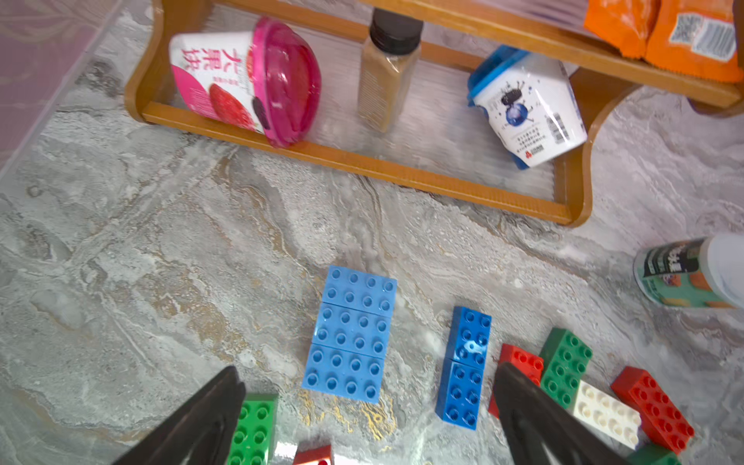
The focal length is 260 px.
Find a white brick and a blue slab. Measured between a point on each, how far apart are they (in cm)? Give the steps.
White brick: at (598, 409), depth ≈ 24.7 cm
Blue slab: at (360, 291), depth ≈ 23.1 cm
Difference in the image plane ≈ 25.0 cm
Depth difference = 24.7 − 23.1 = 1.6 cm
Total distance = √(difference in the image plane² + depth difference²) = √(25.0² + 1.6²) = 25.1 cm
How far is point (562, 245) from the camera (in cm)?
30.8
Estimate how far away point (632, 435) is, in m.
0.246
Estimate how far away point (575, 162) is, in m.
0.301
